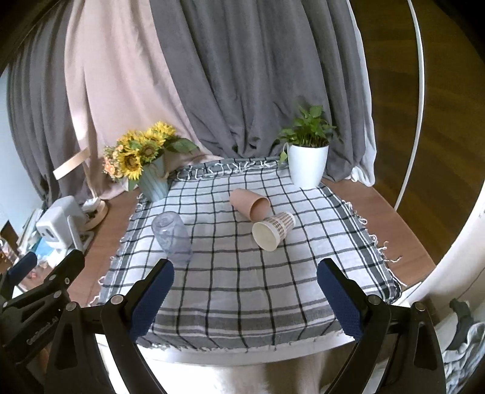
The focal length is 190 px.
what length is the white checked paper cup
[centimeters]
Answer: The overall length of the white checked paper cup works out to 10.0 cm.
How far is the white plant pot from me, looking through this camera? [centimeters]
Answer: The white plant pot appears at a camera distance of 54.9 cm.
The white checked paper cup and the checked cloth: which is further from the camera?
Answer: Of the white checked paper cup and the checked cloth, the more remote from the camera is the white checked paper cup.
